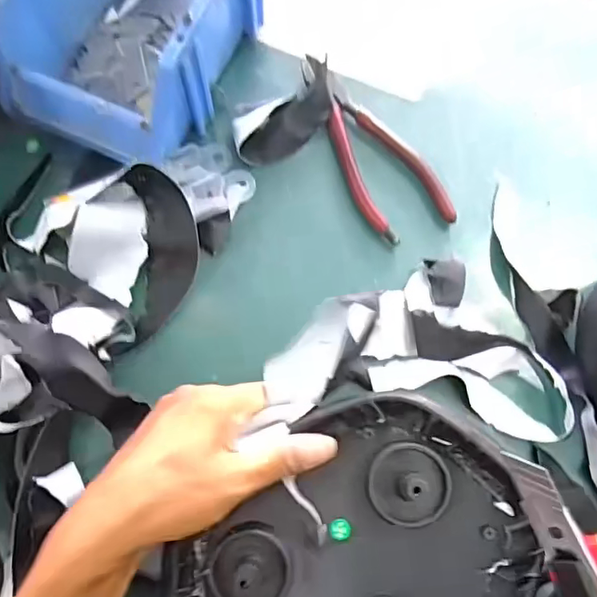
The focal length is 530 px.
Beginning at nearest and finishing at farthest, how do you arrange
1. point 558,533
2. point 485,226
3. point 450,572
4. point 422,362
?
1. point 558,533
2. point 450,572
3. point 422,362
4. point 485,226

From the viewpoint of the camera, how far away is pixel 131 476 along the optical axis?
23.0cm

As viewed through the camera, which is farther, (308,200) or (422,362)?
(308,200)

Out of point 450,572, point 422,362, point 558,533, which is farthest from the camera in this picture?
point 422,362

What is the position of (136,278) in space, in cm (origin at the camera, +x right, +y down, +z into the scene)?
(-10.5, -1.0, 34.7)

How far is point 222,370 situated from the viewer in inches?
13.16

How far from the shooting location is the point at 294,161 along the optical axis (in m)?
0.39

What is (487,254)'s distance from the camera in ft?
1.18

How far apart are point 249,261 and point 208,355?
0.230ft

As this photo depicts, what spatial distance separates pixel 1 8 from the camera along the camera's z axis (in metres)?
0.34

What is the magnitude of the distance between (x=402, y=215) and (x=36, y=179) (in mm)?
252

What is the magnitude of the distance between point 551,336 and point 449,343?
0.07 metres

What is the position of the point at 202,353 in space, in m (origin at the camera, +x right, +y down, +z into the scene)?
(-0.061, 0.037, 0.336)

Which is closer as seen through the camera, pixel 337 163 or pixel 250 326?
pixel 250 326

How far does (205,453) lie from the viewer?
9.44 inches

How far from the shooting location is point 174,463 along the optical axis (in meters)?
0.23

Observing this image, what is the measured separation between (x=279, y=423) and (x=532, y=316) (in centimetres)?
18.6

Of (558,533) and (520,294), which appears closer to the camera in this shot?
(558,533)

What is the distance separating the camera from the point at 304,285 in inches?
14.18

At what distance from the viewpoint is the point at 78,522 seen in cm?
22.1

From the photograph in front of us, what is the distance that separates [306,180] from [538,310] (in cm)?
17.9

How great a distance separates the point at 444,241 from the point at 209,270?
0.16 meters

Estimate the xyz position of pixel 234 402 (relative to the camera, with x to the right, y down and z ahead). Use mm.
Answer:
(-32, 54, 261)
